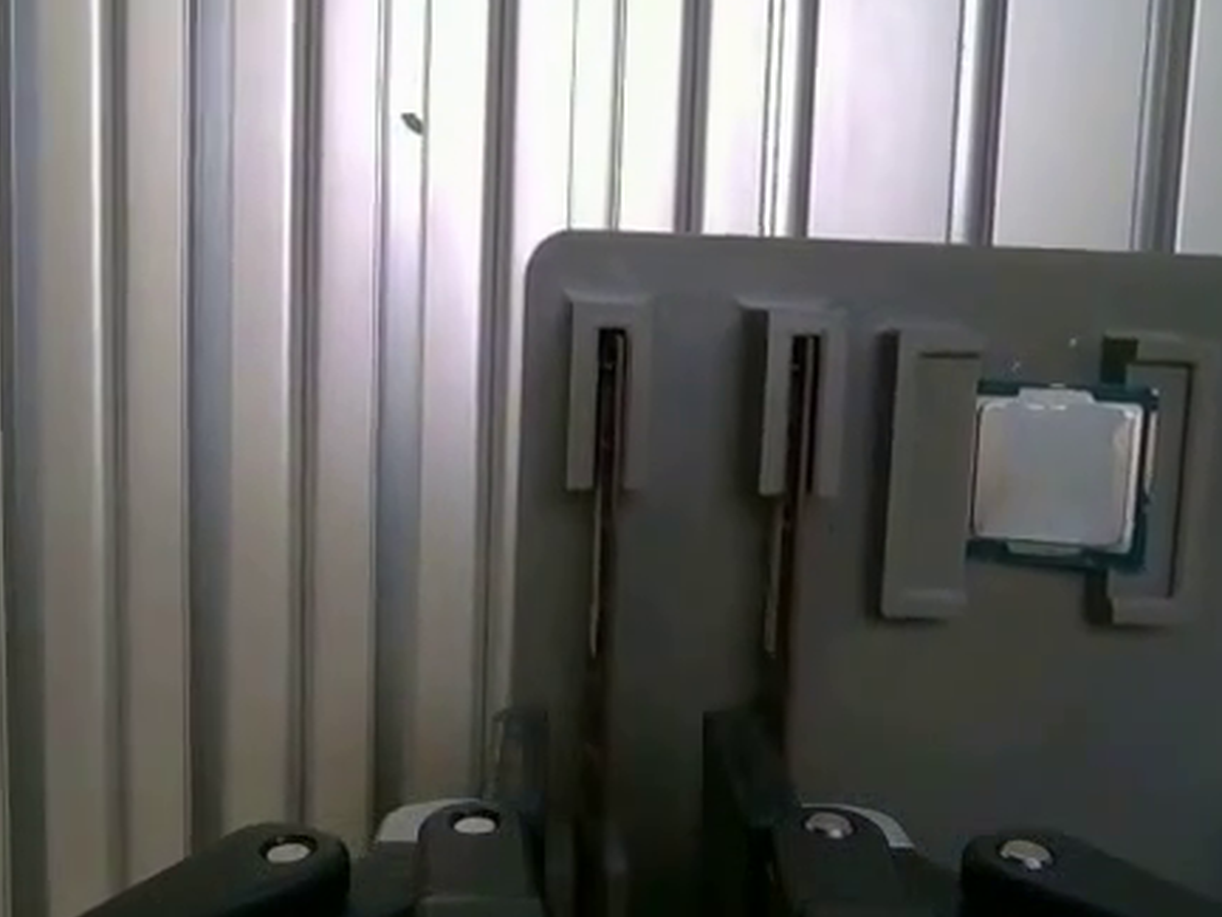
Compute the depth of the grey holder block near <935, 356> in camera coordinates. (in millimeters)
220 millimeters.

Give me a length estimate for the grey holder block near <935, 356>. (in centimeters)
5.8 centimeters.

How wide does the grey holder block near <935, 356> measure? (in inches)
0.7 inches.

